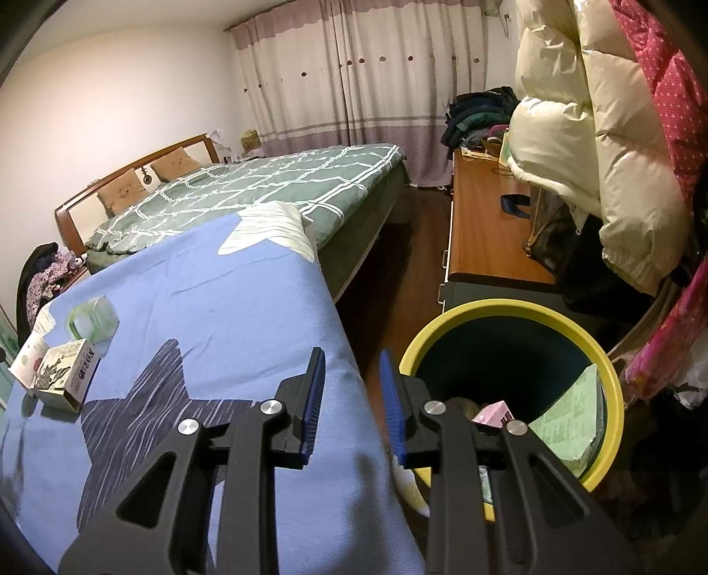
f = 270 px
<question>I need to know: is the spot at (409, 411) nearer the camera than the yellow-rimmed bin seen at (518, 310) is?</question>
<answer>yes</answer>
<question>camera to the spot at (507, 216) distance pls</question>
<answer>About 71.1 centimeters from the camera.</answer>
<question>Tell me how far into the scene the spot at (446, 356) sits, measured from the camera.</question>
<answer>The camera is 27.7 centimeters from the spot at (446, 356).</answer>
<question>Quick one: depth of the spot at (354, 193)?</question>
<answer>That's 107.8 centimeters.</answer>
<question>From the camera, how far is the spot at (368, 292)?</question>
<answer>Roughly 154.9 centimeters from the viewpoint.</answer>
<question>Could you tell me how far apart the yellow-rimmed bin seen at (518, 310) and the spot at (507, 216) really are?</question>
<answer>Around 58.8 centimeters.</answer>
